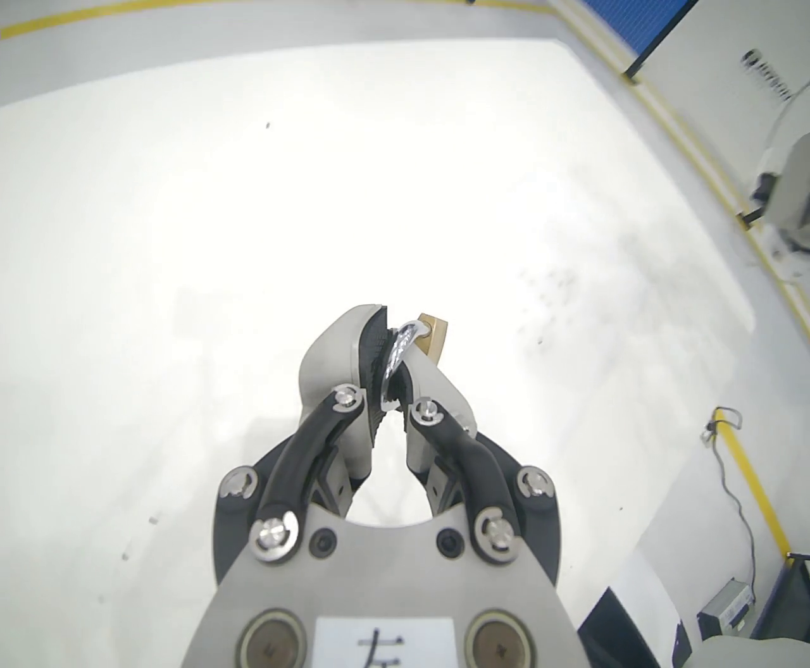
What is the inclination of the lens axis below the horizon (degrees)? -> 65°
